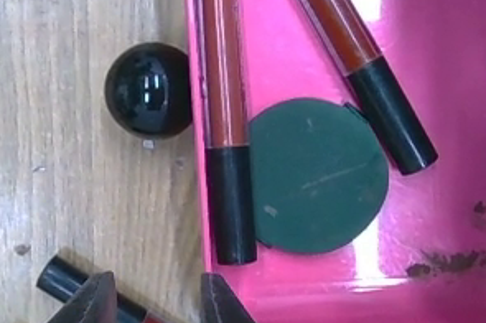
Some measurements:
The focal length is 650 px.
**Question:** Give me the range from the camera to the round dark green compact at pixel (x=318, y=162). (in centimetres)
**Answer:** 21.2cm

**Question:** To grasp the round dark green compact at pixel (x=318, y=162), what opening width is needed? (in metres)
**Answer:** 0.044m

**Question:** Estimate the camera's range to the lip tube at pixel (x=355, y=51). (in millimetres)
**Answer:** 204mm

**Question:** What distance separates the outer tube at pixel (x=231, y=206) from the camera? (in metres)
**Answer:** 0.206m

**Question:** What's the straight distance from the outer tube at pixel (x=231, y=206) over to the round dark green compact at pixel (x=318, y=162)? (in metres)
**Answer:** 0.033m

